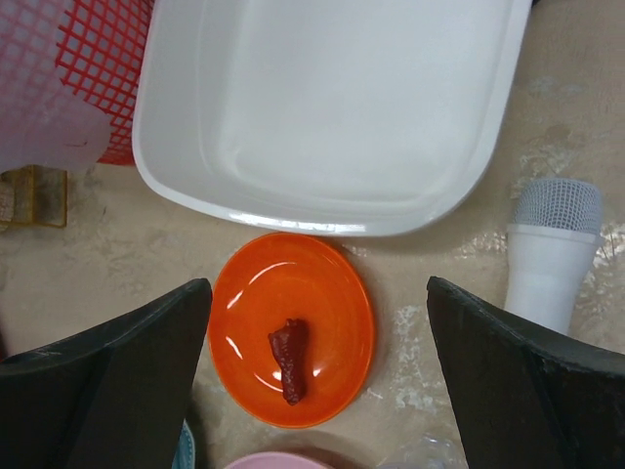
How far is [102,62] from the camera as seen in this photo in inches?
11.24

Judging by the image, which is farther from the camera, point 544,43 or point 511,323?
point 544,43

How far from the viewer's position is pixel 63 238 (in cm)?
46.7

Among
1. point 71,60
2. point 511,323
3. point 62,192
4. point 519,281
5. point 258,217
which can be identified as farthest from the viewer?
point 62,192

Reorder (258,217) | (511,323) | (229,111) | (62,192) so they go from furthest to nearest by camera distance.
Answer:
(62,192), (229,111), (258,217), (511,323)

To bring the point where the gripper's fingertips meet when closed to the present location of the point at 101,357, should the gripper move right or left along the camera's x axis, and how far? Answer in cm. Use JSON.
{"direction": "left", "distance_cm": 4.4}

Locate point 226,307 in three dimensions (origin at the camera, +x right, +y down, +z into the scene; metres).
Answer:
(-0.082, 0.058, 0.333)

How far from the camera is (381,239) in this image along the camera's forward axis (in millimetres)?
291

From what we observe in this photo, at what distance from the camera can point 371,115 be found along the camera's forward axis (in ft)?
0.993

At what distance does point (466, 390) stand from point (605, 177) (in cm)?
19.9

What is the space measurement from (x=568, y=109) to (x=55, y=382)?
0.293 metres

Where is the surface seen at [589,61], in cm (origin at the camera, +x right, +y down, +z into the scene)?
(17.1, -11.4, 24.2)

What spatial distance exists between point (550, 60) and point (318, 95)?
0.171m

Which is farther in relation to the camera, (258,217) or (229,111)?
(229,111)

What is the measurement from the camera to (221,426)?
339 millimetres

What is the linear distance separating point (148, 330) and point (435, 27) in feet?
0.965

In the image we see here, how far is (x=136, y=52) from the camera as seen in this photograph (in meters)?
0.309

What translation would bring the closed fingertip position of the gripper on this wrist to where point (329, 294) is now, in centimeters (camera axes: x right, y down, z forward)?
(0.9, 2.4, 14.8)

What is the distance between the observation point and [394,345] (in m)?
0.279

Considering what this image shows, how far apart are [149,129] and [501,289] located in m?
0.291

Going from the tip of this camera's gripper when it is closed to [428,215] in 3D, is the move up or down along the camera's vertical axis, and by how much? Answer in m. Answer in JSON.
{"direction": "up", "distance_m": 0.031}

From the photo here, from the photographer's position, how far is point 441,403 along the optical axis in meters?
0.261

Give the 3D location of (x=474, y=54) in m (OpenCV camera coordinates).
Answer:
(0.110, -0.133, 0.272)

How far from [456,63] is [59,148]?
30.1cm

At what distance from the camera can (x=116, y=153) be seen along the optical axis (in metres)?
0.361

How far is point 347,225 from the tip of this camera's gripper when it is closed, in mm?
76

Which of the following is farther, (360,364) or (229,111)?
(229,111)
